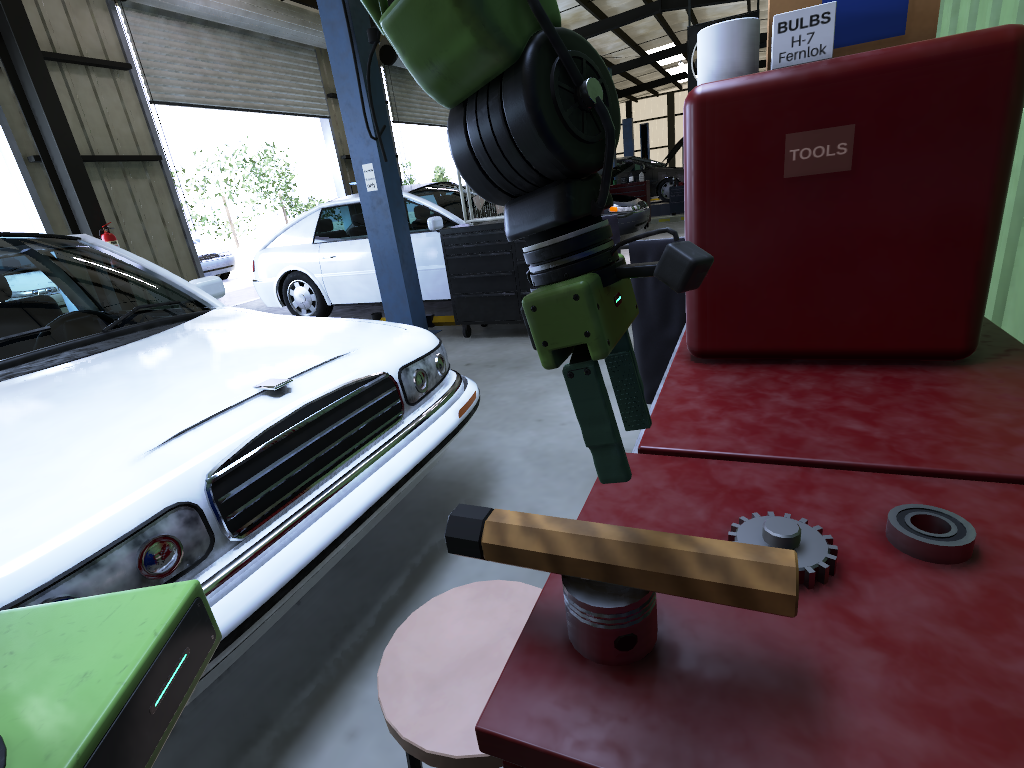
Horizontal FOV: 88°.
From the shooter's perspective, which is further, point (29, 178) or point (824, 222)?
point (29, 178)

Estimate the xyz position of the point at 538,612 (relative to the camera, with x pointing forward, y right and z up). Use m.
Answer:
(0.528, 0.027, -0.229)

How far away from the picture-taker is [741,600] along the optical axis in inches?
15.75

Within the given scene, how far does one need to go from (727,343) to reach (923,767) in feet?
2.62

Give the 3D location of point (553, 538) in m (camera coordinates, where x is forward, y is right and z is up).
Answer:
(0.463, 0.037, -0.136)

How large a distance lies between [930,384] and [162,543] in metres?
1.46

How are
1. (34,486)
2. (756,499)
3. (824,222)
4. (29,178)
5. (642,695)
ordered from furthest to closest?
(29,178) → (34,486) → (824,222) → (756,499) → (642,695)

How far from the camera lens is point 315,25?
9.05 metres

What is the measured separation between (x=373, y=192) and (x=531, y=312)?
4719 millimetres

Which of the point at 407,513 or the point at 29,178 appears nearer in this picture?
the point at 407,513

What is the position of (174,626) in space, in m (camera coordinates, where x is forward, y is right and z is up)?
(0.482, -0.309, -0.222)

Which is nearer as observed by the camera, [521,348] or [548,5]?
[548,5]

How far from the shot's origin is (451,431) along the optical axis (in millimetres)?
1890

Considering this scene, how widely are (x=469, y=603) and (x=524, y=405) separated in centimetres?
228.2

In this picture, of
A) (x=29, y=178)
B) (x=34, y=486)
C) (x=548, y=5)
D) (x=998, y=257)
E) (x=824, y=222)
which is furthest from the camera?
(x=29, y=178)

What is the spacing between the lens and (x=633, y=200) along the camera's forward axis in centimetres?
939.8

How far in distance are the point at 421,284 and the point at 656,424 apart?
4952 mm

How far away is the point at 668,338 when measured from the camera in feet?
7.15

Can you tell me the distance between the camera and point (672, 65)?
69.844ft

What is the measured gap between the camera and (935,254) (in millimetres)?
875

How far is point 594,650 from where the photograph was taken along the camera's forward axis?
1.510 feet

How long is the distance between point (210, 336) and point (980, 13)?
366.0cm

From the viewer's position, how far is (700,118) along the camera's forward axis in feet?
3.07
